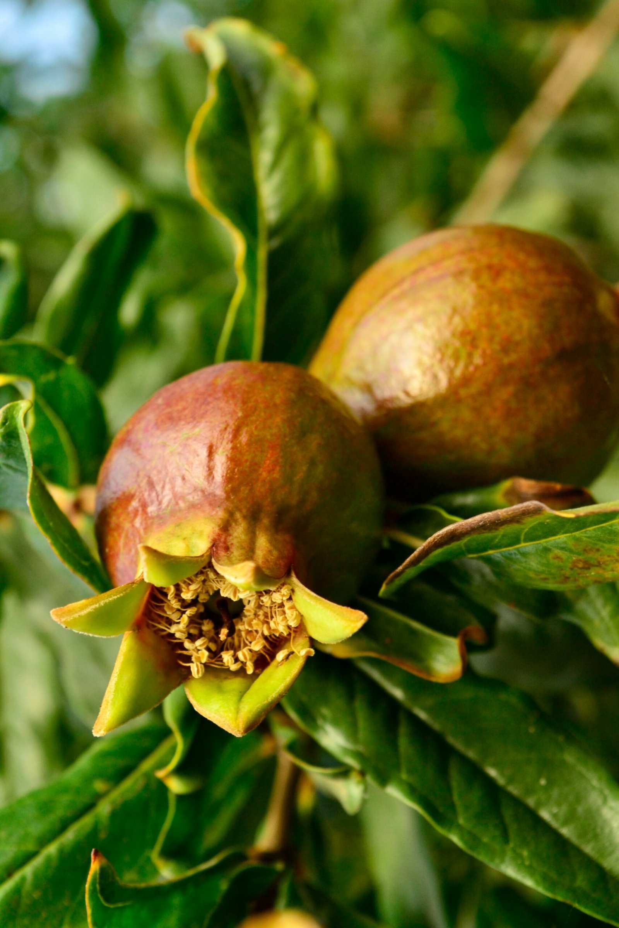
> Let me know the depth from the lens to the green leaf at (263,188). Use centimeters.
Estimated at 22.9 centimeters.
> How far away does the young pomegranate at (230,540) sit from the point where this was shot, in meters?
Roughly 0.166 meters.
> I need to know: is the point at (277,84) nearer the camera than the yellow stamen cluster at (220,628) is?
no
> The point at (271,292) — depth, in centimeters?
Roughly 22.7 centimeters.
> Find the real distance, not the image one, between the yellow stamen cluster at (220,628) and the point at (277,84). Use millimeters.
roughly 108 millimeters
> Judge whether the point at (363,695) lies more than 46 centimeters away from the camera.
no
